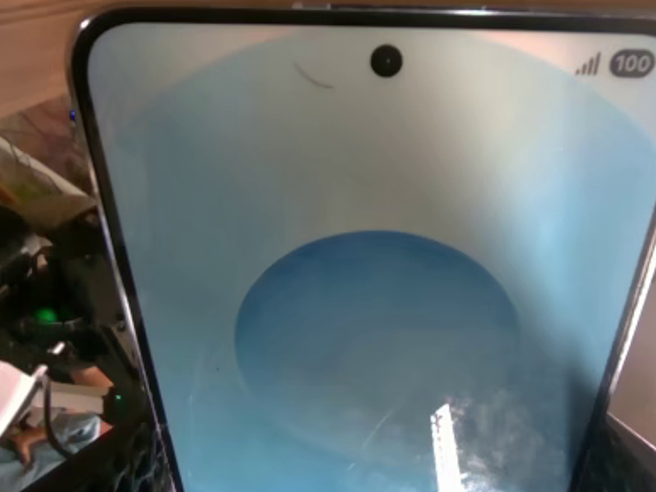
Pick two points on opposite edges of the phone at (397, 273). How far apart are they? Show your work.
Actual size ≈ 7.0 cm
Edges: (119, 273), (650, 273)
Size in the image = 650 − 119 = 531 px
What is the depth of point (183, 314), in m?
0.076
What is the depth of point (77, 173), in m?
2.236
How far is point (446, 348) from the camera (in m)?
0.078
